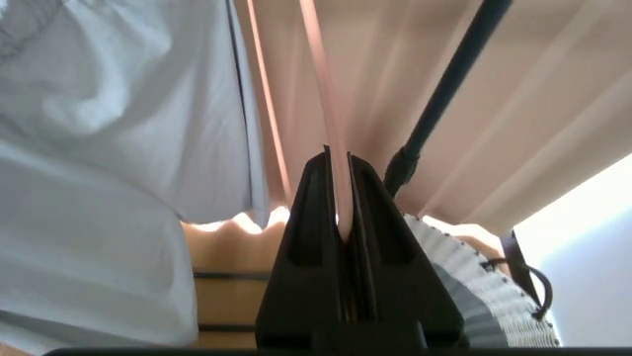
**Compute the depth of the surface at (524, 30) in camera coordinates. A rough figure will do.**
56 cm

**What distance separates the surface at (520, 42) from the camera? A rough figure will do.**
58 cm

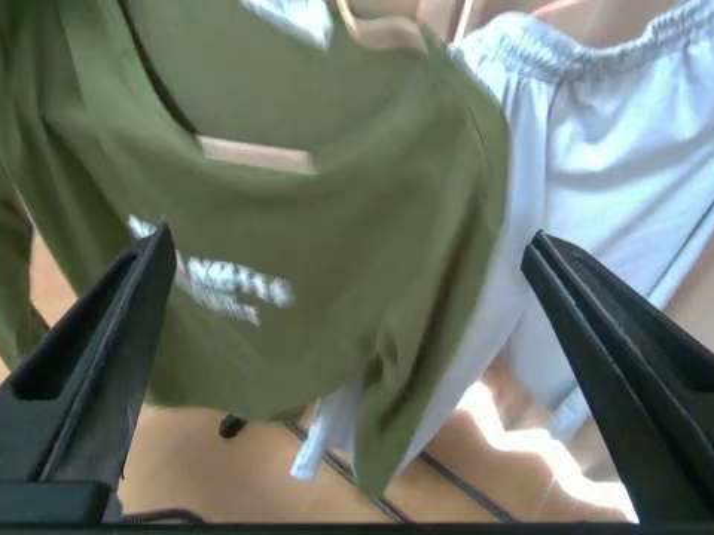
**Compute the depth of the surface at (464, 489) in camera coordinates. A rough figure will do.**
108 cm

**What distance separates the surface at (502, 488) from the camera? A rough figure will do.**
109 cm

